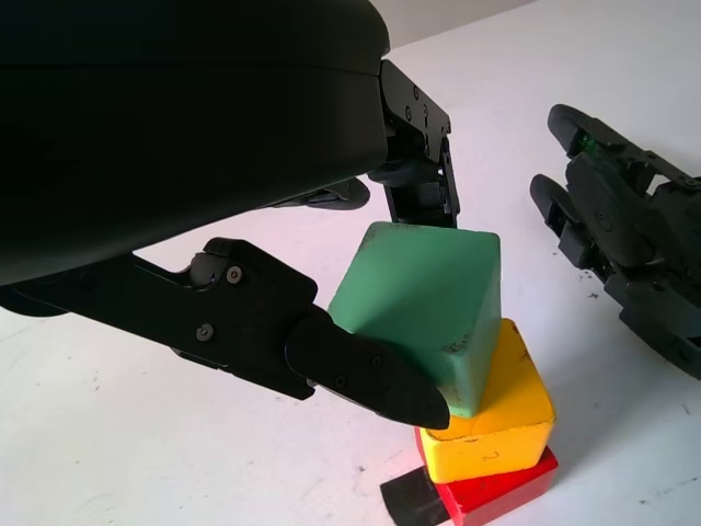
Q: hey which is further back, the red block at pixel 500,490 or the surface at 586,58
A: the surface at 586,58
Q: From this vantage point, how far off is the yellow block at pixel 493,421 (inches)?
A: around 6.2in
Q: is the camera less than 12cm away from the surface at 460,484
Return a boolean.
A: false
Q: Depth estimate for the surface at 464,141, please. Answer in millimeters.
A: around 383mm
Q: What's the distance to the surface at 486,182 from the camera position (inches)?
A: around 13.8in
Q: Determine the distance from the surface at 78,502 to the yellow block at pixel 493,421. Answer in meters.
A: around 0.252m
